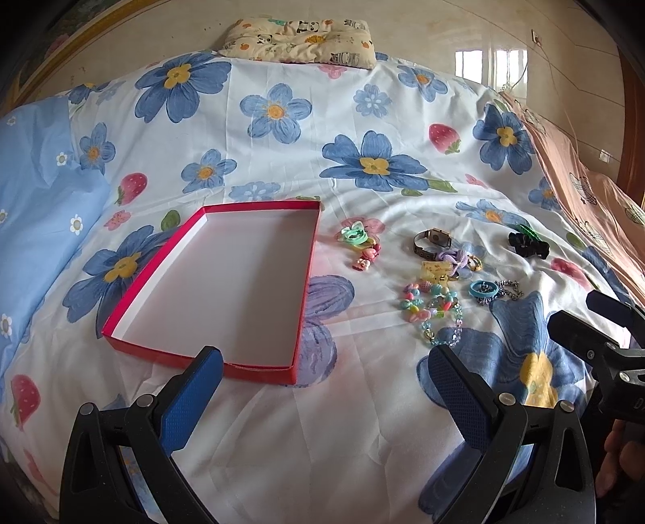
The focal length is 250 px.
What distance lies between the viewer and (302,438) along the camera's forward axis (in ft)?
0.48

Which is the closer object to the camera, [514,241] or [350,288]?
[350,288]

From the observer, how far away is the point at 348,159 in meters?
0.60

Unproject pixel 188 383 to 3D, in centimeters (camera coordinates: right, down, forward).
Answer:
(-5.0, 3.9, 7.4)

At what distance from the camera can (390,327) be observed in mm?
228

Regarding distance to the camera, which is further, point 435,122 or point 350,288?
point 435,122

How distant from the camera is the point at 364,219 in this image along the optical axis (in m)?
0.40

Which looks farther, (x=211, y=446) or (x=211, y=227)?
(x=211, y=227)

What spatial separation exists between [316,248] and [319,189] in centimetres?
22.0

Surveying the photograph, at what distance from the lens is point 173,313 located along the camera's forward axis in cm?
23.7

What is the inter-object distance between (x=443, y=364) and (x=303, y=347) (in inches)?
5.71

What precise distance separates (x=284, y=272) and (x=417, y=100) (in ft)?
2.23

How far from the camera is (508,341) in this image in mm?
192

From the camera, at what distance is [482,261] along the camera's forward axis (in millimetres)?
315

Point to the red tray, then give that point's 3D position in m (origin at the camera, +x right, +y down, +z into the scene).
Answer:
(210,282), at (-0.140, 0.008, 0.277)

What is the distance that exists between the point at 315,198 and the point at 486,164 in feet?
1.98

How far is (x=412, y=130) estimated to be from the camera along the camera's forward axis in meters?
0.61

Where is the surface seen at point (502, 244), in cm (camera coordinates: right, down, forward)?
(30.0, -5.4, 34.3)
